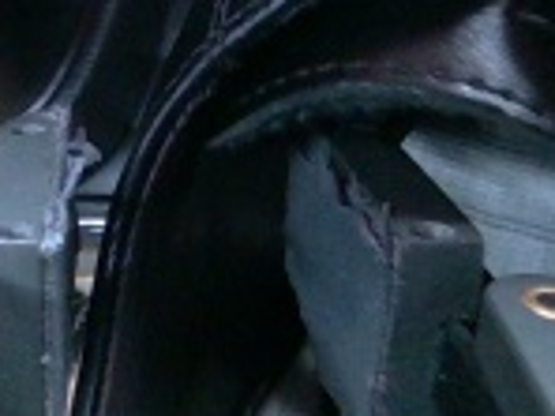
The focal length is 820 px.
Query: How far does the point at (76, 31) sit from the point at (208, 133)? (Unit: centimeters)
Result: 9 centimeters
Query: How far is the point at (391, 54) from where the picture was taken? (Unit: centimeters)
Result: 9 centimeters
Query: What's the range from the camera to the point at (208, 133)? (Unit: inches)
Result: 4 inches
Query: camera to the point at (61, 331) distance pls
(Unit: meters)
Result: 0.08 meters
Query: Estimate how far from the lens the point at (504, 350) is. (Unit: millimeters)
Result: 73 millimeters
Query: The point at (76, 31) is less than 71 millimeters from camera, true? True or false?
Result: False
